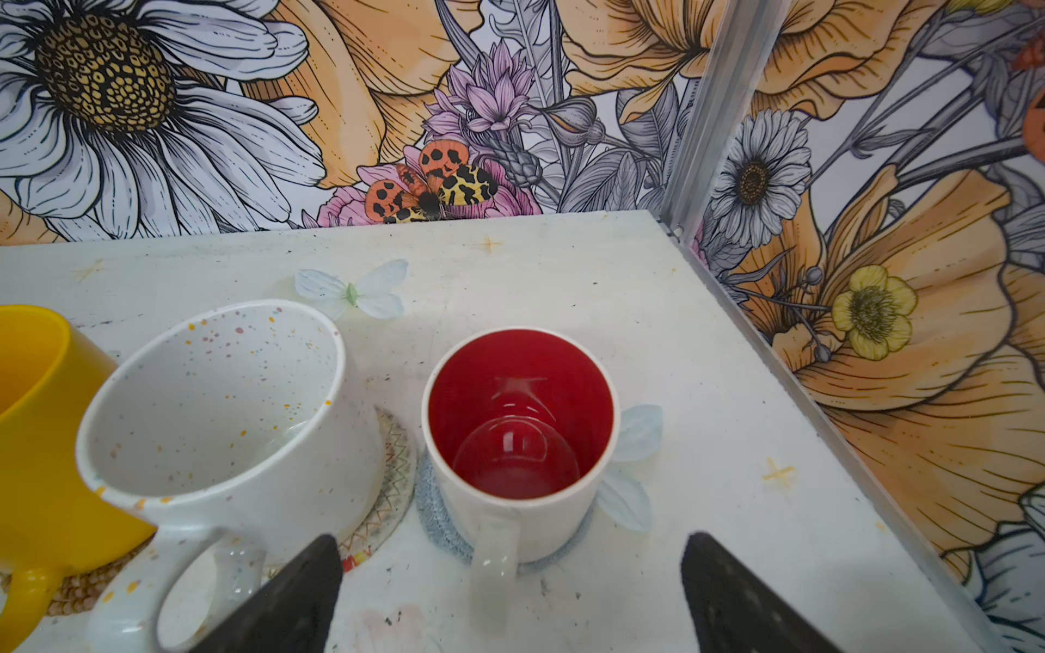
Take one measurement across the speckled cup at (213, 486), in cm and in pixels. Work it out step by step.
Physical size ≈ 9.9 cm
Edges: (141, 350), (261, 575)
Apparent size = sqrt((261 - 141)^2 + (575 - 350)^2) = 255 px
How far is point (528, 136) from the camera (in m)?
0.400
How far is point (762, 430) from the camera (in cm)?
25.2
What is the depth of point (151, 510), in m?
0.112
